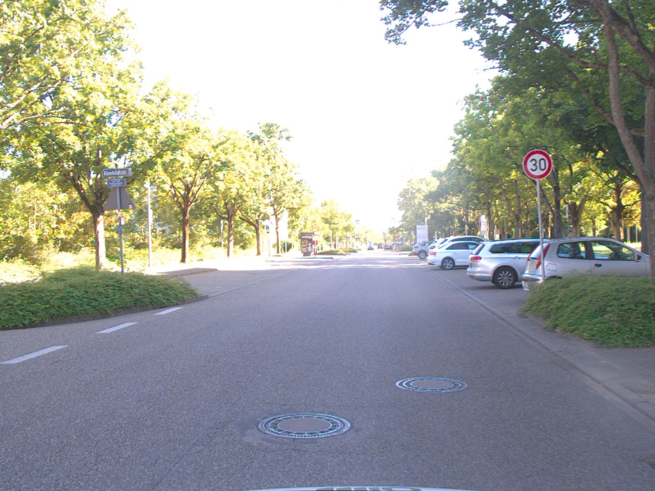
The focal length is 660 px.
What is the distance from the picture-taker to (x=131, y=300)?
51.4 ft

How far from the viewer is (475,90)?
52.4 feet

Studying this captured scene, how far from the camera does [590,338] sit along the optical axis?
30.9 ft

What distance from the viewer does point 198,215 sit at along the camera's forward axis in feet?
197

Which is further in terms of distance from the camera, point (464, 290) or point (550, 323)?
point (464, 290)

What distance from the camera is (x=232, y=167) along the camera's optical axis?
123ft

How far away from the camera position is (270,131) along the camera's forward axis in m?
49.1

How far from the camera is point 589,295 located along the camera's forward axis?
10464 millimetres

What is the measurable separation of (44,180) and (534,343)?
88.6ft

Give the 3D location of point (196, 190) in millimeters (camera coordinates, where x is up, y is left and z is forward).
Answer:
(3423, 8500, 42930)

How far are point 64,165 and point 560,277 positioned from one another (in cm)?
2087

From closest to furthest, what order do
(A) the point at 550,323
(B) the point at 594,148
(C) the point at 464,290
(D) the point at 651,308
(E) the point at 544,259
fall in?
(D) the point at 651,308
(A) the point at 550,323
(E) the point at 544,259
(C) the point at 464,290
(B) the point at 594,148

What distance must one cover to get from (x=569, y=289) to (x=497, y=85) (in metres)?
5.16

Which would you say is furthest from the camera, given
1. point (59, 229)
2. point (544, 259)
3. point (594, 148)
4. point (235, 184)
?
point (235, 184)

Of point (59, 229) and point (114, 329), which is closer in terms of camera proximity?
point (114, 329)

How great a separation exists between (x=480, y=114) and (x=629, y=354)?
1127 inches

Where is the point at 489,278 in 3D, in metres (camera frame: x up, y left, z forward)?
(-0.99, -5.03, 20.44)

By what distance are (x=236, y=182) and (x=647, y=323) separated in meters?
36.1

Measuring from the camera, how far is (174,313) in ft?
49.3

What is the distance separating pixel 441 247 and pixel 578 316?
2428 centimetres

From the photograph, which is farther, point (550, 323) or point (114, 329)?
point (114, 329)

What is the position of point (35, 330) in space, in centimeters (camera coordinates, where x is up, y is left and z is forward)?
(-158, 566, 1289)

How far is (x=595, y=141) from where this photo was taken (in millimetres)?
23394
